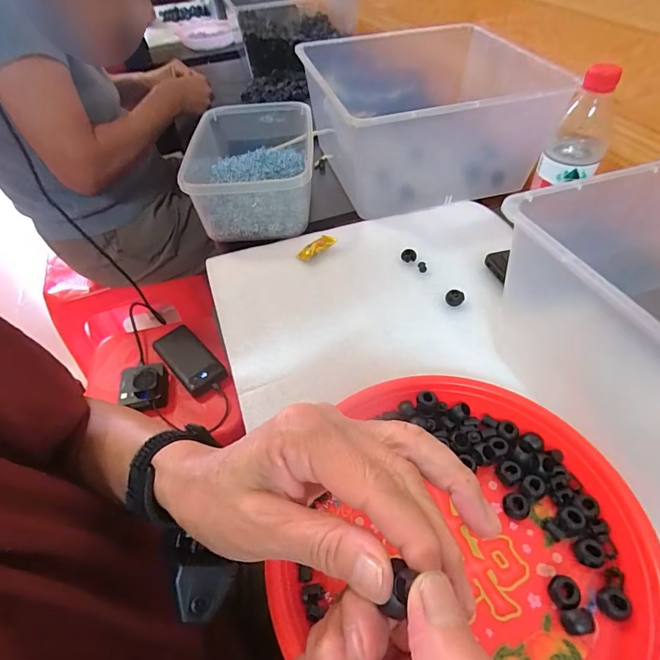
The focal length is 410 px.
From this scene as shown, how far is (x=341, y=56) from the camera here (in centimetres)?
73.9

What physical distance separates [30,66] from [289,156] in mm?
366

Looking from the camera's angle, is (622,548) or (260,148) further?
(260,148)

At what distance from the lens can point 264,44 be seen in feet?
2.772

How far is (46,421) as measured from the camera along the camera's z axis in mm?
253

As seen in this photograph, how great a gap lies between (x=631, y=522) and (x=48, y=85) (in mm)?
826

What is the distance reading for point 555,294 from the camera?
0.398 metres

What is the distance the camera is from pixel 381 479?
0.153 metres

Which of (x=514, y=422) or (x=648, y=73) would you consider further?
(x=648, y=73)

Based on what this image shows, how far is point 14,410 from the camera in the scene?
0.240 metres

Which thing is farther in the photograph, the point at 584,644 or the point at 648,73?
the point at 648,73

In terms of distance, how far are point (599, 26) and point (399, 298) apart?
0.405 metres

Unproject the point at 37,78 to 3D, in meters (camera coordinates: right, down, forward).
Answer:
(-0.407, -0.350, 0.572)

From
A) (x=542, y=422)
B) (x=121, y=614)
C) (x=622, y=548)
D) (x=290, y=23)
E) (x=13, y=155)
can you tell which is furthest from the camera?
(x=290, y=23)

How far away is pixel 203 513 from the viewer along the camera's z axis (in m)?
0.177

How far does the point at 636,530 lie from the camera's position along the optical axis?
0.268 meters

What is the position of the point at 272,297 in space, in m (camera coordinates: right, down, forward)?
(-0.065, -0.037, 0.461)

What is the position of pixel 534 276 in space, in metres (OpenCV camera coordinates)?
(0.198, -0.052, 0.399)

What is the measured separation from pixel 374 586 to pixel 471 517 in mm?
50

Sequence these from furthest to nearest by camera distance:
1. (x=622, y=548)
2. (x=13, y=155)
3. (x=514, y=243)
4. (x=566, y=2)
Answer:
1. (x=13, y=155)
2. (x=566, y=2)
3. (x=514, y=243)
4. (x=622, y=548)

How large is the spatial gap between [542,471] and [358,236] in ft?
1.119

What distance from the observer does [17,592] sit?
0.197 metres

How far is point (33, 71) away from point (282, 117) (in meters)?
0.366
